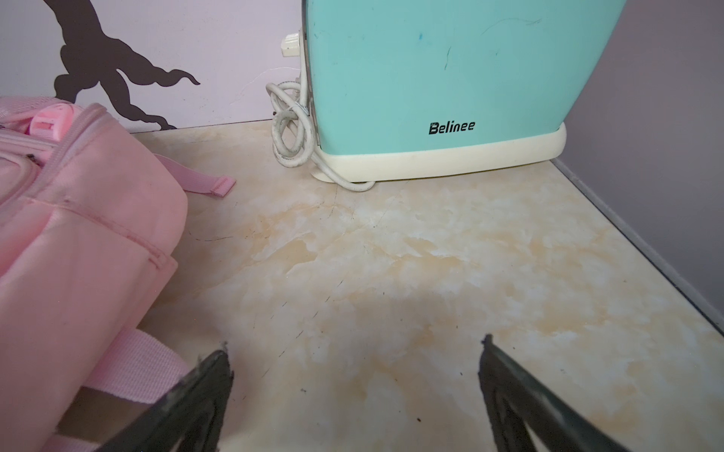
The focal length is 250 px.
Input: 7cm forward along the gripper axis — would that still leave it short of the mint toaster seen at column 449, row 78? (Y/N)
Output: Y
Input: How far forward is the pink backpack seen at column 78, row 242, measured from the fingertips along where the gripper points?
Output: 30mm
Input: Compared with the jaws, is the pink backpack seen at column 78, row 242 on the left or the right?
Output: Left
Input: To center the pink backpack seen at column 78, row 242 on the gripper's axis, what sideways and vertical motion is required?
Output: Left: 123mm; up: 31mm
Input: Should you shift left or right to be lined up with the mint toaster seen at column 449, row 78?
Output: Right
